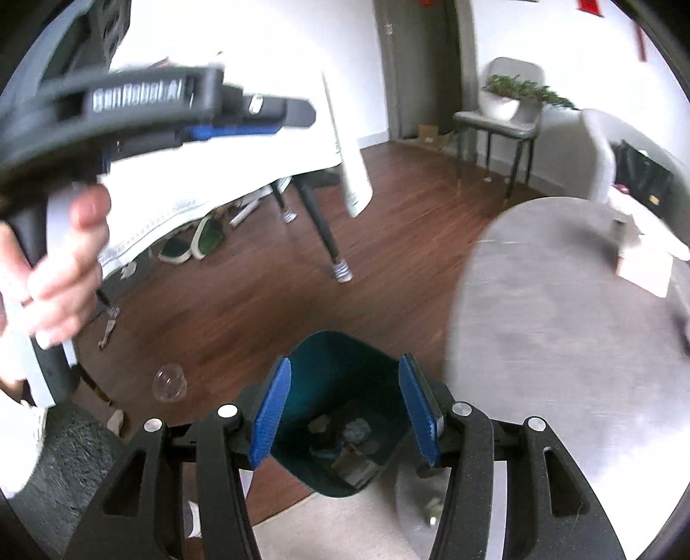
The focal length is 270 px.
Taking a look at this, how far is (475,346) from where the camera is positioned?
127 mm

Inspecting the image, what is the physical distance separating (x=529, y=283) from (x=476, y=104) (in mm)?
1771

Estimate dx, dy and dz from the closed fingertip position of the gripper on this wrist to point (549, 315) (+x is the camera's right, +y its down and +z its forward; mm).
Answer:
(128, -21, 0)

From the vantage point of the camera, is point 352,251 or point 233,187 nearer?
point 233,187

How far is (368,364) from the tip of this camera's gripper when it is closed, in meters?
0.329

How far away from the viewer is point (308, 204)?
2.341ft

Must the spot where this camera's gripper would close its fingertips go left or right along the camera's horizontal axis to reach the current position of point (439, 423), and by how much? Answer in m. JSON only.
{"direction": "right", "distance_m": 0.028}

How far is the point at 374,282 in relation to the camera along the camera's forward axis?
0.895 metres

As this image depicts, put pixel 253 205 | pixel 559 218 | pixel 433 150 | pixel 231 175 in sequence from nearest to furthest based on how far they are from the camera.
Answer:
pixel 559 218
pixel 231 175
pixel 253 205
pixel 433 150

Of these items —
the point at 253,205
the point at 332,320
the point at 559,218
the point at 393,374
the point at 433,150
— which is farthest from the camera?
the point at 433,150

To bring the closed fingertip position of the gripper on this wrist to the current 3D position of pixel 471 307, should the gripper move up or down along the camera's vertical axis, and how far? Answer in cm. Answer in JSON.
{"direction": "up", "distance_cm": 2.6}

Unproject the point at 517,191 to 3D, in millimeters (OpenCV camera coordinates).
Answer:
(1023, -591, 1245)

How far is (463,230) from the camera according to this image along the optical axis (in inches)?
40.71

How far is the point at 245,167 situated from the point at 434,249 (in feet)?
2.456

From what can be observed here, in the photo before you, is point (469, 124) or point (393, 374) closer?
point (393, 374)

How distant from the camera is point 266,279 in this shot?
0.985m

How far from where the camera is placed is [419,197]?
1269mm

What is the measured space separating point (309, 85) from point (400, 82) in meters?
1.916

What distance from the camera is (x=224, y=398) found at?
2.160 ft

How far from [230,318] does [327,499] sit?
0.665 meters

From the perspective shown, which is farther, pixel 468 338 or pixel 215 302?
pixel 215 302

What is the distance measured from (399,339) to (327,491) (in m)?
0.505

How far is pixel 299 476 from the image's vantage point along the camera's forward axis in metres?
0.282

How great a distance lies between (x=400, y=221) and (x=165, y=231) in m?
0.942

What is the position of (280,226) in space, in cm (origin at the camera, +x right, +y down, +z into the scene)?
(-30.9, -31.5, 124.5)

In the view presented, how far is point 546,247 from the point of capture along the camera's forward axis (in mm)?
171

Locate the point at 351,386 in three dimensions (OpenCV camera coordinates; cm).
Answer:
(1.6, 21.0, 56.1)
